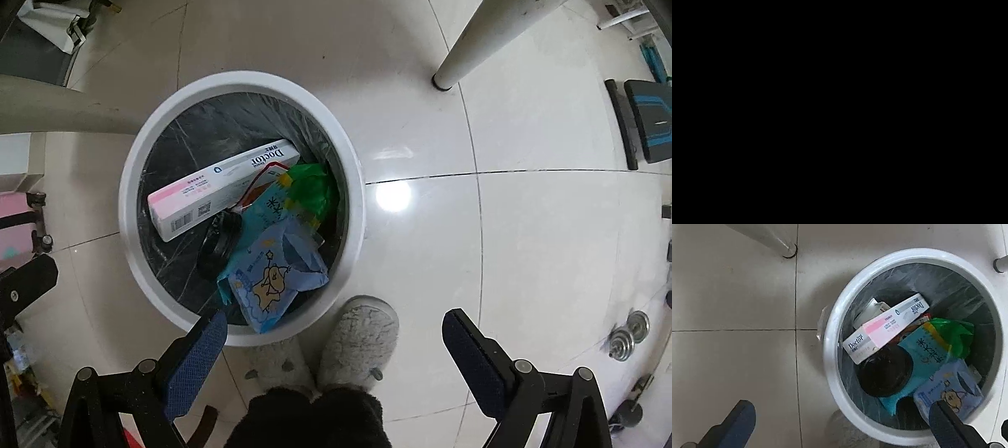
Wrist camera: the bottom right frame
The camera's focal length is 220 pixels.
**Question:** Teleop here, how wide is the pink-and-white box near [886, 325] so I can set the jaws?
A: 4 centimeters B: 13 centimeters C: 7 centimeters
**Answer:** A

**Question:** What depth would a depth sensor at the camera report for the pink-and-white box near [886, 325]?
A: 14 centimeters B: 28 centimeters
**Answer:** B

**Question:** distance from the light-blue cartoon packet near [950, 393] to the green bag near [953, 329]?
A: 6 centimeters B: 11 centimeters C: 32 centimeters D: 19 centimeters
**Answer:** B

